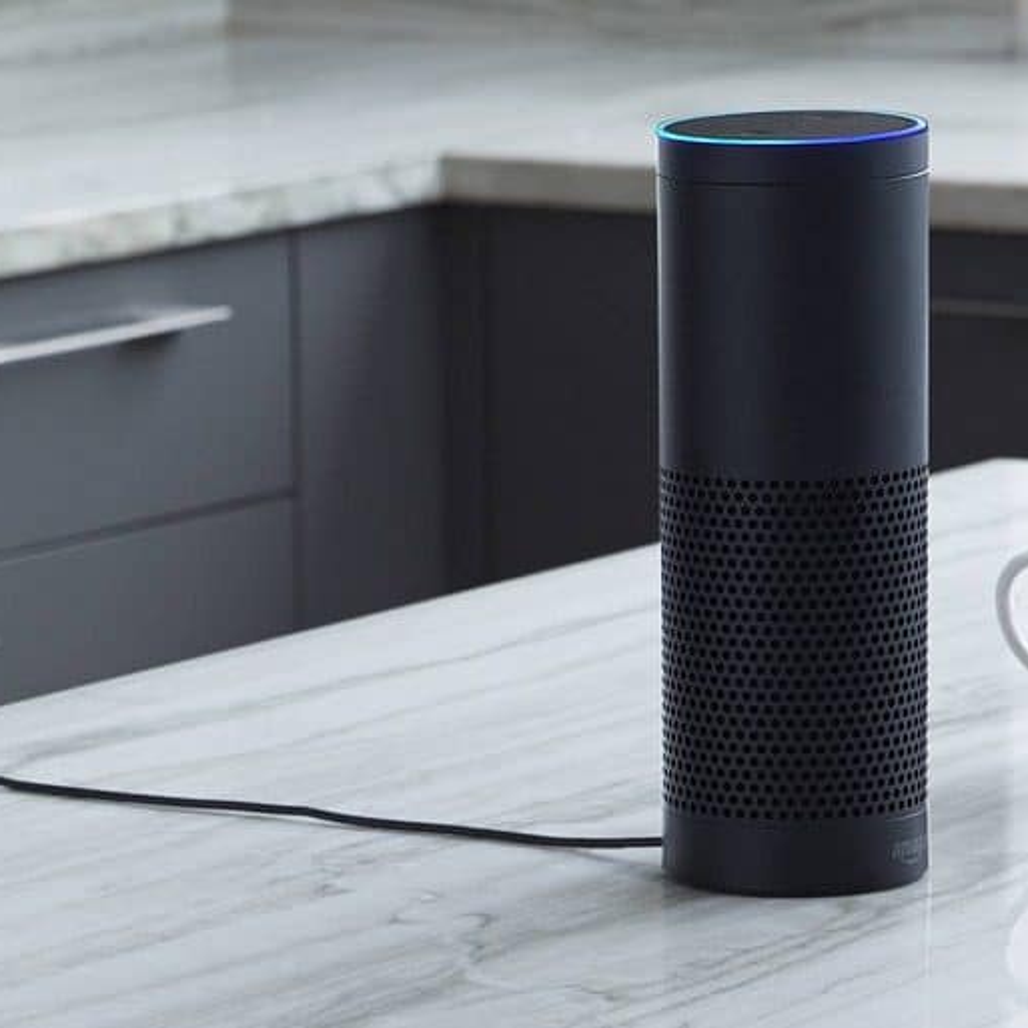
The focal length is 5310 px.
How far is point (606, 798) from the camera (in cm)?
181.6
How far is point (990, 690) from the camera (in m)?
1.968
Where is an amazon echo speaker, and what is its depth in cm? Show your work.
Position in the image: (794, 499)
Endpoints: (788, 111), (794, 892)
Size in the image = √((794 − 788)² + (892 − 111)²) = 781 px
Actual size ≈ 24.7 cm
Distance = focal length × actual size ÷ size in the image = 5310 × 24.7 ÷ 781 = 167.9 cm
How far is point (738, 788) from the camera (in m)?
1.688
